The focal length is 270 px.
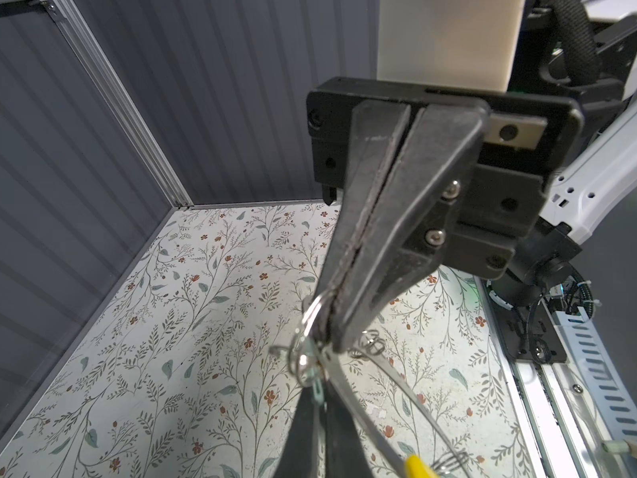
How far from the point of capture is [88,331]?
0.53 metres

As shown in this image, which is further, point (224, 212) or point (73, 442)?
point (224, 212)

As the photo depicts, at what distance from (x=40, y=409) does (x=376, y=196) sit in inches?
24.96

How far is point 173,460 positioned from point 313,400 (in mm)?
400

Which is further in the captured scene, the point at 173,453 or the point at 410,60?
the point at 173,453

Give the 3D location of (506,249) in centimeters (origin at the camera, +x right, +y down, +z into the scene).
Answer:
(7.8, 0.4, 11.1)

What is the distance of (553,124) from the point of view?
94 mm

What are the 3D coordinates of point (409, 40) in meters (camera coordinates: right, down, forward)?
(0.036, -0.074, 0.106)

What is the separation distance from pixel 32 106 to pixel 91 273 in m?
0.30

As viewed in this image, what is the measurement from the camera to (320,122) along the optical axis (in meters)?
0.12

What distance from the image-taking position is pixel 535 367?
1.164 feet

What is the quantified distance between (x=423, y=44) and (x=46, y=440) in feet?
2.07

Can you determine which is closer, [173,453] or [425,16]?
[425,16]

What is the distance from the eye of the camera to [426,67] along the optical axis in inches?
4.31

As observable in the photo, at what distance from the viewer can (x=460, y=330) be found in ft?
1.31

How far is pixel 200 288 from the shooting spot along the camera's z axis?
54.1cm

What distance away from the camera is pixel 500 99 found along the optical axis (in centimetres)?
10.0

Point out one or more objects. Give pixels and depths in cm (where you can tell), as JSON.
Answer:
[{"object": "tiny pale-headed key", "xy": [316, 391], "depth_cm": 8.2}, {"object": "silver ring", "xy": [303, 366]}]
